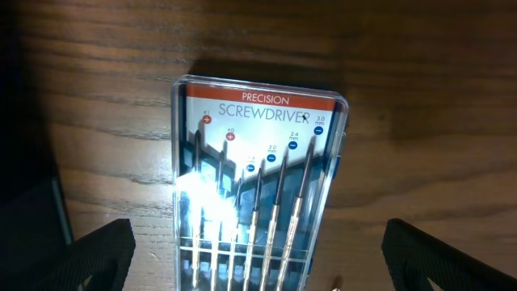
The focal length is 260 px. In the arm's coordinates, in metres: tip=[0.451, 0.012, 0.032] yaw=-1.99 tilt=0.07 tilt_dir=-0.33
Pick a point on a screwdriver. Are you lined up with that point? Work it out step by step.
Screwdriver: pixel (299, 199)
Where the gripper would land: (256, 187)
Error right in the image ≈ 0.021 m
Error up in the image ≈ -0.005 m
Image right, in the arm's axes = (cos(yaw), sin(yaw)) = (cos(-1.99), sin(-1.99)) = (-0.407, -0.913)
Image up, in the arm's axes = (-sin(yaw), cos(yaw)) = (0.913, -0.407)
Move = error right × image right + error up × image up = 0.021 × (-0.407, -0.913) + (-0.005) × (0.913, -0.407) = (-0.013, -0.017) m
Goal = tip + move = (0.451, 0.012) + (-0.013, -0.017) = (0.438, -0.005) m
Length of the move = √((-0.013)² + (-0.017)²) = 0.021 m
Lined up (within 0.02 m)? 0.021 ≥ 0.02, so no
